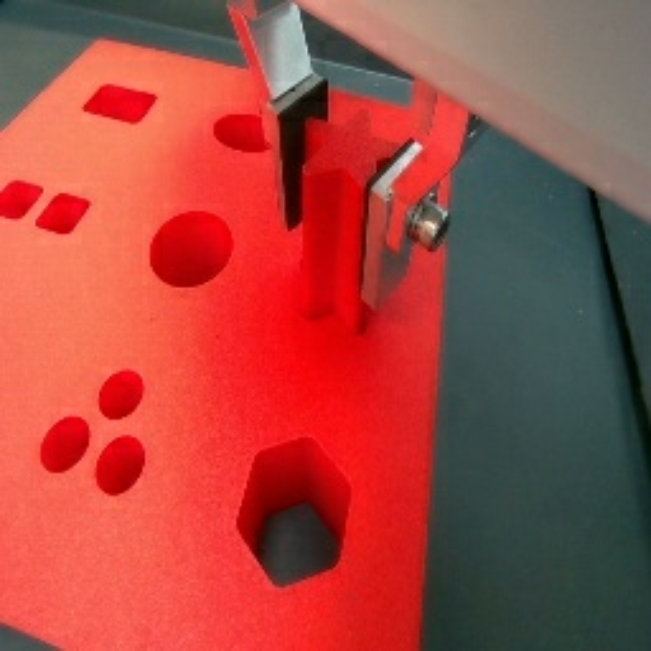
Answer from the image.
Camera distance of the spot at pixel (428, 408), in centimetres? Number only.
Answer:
14.1
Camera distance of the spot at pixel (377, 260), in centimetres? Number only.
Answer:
12.4
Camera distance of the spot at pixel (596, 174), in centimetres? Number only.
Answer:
6.5
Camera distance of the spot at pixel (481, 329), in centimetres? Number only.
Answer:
22.2
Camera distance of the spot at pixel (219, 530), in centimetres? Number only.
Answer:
11.8
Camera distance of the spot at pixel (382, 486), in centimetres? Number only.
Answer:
12.7
